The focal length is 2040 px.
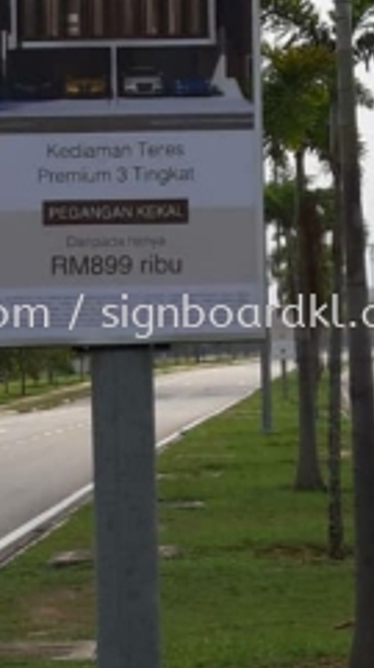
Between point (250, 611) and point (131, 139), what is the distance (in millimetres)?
7555

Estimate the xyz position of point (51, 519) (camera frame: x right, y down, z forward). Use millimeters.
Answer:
(-1573, 2150, 23683)

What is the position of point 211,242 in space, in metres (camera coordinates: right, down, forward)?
(0.08, -0.30, 6.68)

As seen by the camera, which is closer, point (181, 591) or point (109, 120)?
point (109, 120)

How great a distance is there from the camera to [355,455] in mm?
10805

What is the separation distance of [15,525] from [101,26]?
56.3ft

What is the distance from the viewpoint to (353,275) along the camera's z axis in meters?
10.8

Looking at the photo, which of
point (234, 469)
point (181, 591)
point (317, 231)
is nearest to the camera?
point (181, 591)

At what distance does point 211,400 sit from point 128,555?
236ft

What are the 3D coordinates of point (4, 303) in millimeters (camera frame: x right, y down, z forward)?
(-597, -99, 6662)

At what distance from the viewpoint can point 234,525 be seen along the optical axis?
20858 mm

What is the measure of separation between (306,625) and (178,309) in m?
6.54

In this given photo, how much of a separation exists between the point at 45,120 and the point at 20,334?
699 millimetres

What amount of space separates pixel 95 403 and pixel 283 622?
21.5ft

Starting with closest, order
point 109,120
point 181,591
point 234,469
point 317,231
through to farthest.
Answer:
point 109,120 → point 181,591 → point 317,231 → point 234,469

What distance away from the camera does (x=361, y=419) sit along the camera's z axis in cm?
1063

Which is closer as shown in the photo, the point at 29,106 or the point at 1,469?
the point at 29,106

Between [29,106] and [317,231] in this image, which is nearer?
[29,106]

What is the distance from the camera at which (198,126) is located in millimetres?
6660

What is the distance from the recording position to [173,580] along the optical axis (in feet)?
51.9

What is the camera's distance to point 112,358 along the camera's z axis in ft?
22.2

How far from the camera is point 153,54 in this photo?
262 inches

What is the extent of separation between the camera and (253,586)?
1525 cm
